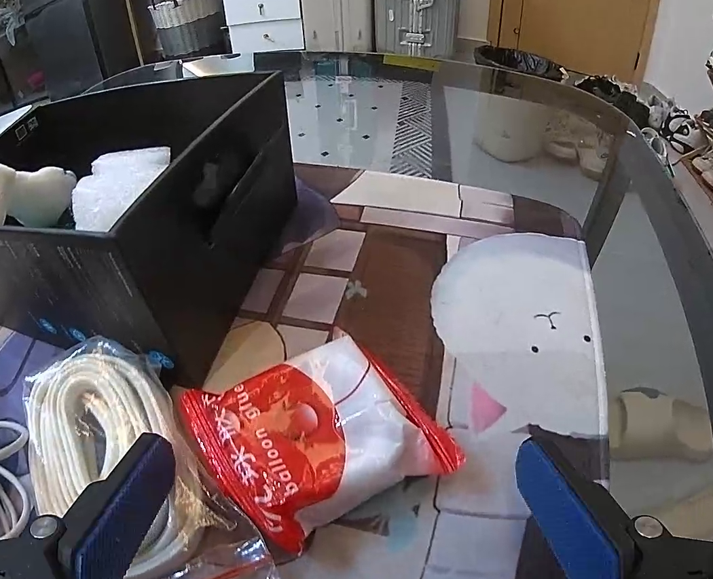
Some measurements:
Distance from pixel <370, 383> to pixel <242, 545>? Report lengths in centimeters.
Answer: Roughly 6 centimeters
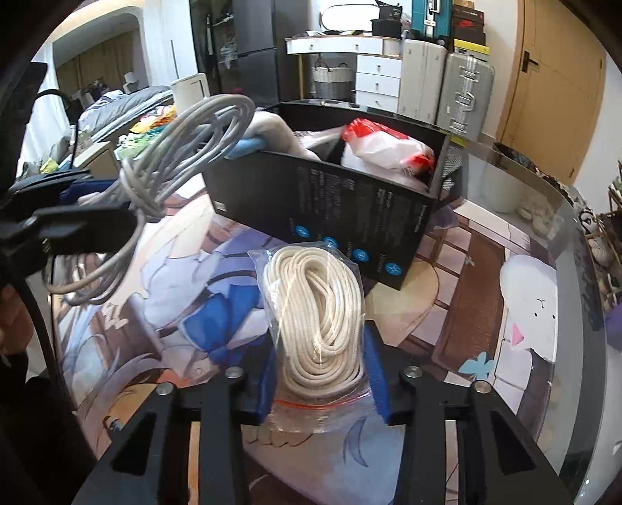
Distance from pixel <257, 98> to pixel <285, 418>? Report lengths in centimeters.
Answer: Roughly 261 centimeters
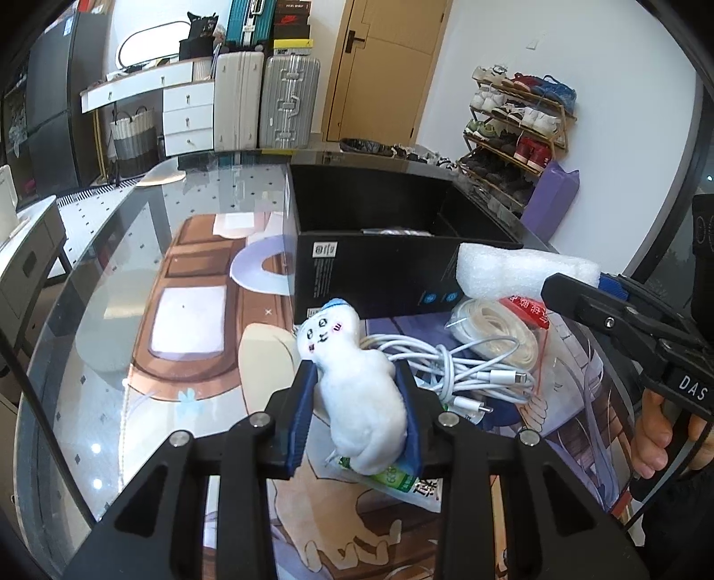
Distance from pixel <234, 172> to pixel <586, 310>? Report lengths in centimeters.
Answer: Roughly 46 centimeters
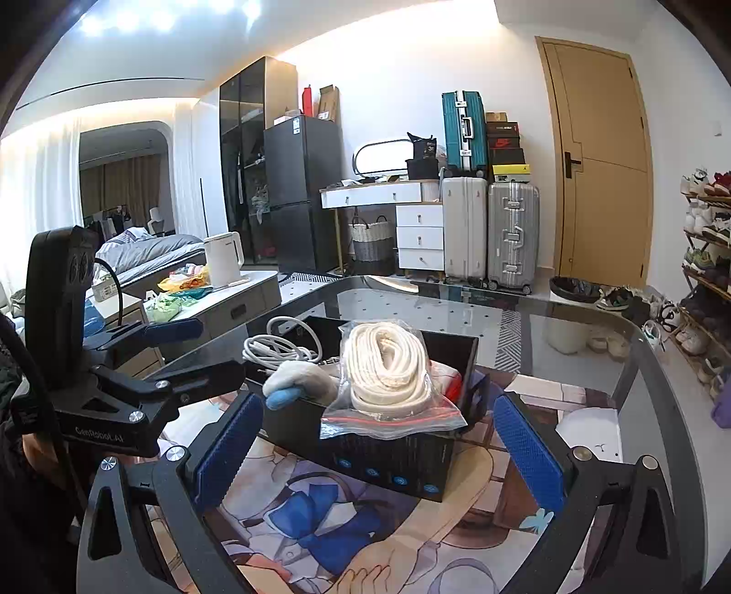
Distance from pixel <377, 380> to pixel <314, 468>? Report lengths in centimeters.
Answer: Roughly 10 centimeters
